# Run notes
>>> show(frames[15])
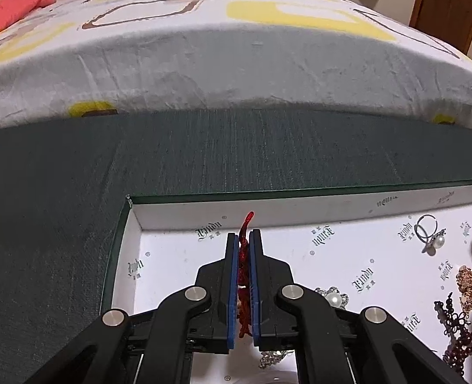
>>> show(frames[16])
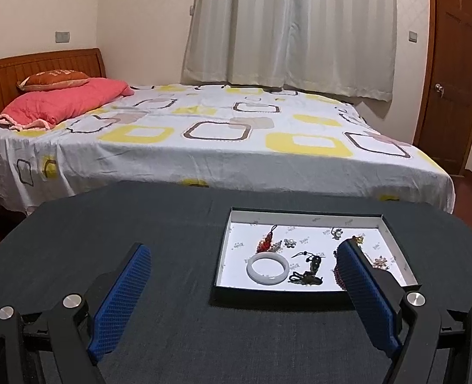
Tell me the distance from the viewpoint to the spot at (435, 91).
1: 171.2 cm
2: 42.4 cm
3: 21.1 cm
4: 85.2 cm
1
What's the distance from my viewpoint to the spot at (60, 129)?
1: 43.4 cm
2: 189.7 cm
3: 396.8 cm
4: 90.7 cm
4
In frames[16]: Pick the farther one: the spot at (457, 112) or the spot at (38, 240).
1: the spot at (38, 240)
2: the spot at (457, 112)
2
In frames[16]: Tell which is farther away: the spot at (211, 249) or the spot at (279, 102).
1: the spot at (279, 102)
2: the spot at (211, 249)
1
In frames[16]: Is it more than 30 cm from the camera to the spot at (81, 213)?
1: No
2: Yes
2
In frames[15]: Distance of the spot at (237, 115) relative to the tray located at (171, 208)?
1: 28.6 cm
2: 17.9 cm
2
